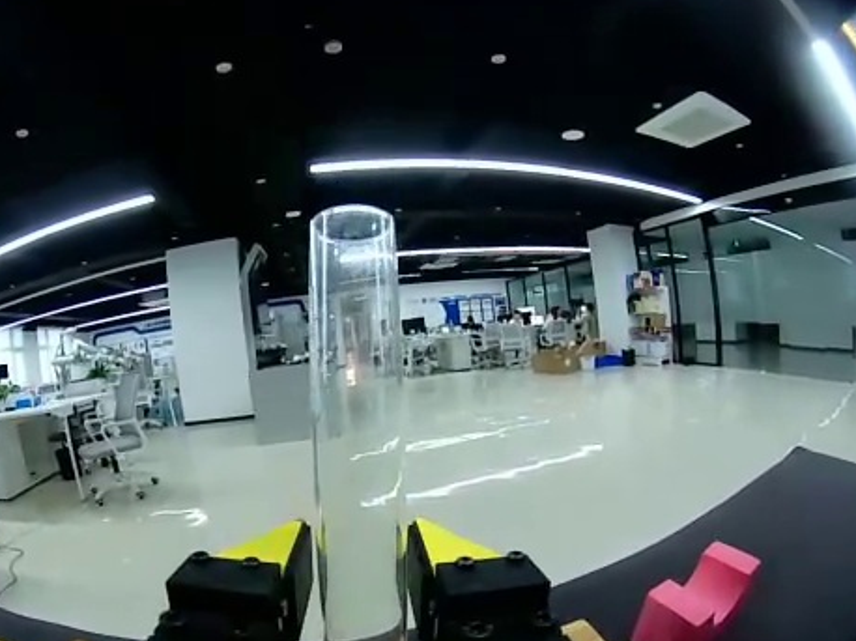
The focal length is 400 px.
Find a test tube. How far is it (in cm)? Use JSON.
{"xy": [354, 262], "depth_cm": 9.8}
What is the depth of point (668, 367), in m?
4.805
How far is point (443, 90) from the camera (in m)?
2.371
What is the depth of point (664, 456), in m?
2.081
